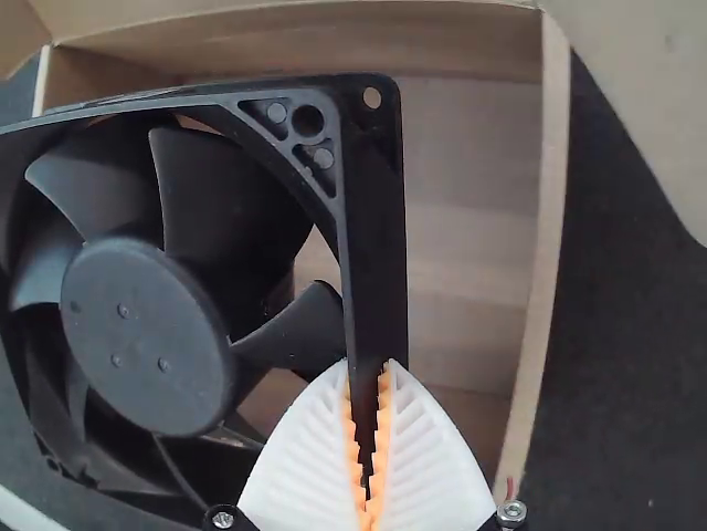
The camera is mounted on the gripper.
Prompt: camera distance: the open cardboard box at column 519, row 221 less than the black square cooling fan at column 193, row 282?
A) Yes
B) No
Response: B

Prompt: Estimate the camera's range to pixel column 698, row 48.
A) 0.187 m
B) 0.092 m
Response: A

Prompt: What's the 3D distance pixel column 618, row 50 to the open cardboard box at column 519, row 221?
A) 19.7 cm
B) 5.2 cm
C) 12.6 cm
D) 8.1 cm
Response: D

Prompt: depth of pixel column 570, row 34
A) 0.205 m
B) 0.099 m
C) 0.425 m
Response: A

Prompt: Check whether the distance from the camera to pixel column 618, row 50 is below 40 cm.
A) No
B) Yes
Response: B

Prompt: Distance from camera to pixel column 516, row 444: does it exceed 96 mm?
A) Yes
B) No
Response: A

